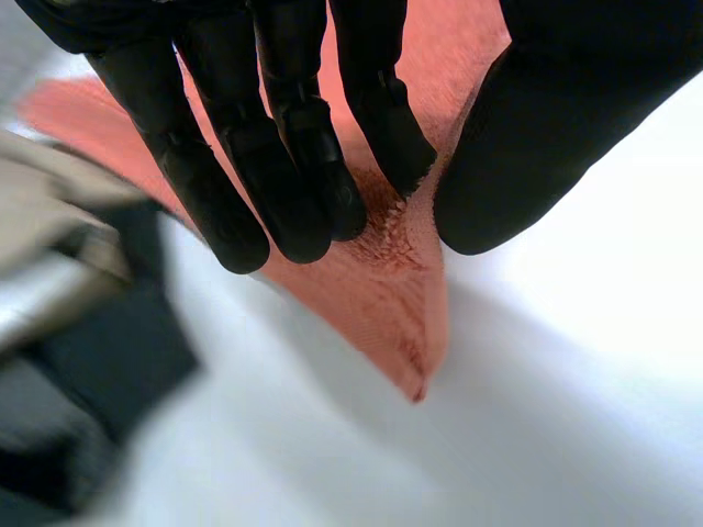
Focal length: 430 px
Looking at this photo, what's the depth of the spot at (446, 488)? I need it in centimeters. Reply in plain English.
The camera sees the spot at (446, 488) at a depth of 18.5 cm.
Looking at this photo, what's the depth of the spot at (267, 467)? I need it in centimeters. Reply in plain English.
The camera sees the spot at (267, 467) at a depth of 21.5 cm.
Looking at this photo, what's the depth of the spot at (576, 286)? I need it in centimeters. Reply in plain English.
The camera sees the spot at (576, 286) at a depth of 19.7 cm.
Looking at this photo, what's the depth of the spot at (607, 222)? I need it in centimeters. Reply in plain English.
The camera sees the spot at (607, 222) at a depth of 20.3 cm.
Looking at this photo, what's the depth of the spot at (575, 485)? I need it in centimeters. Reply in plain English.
The camera sees the spot at (575, 485) at a depth of 17.2 cm.
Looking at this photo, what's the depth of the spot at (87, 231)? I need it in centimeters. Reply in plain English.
The camera sees the spot at (87, 231) at a depth of 25.4 cm.
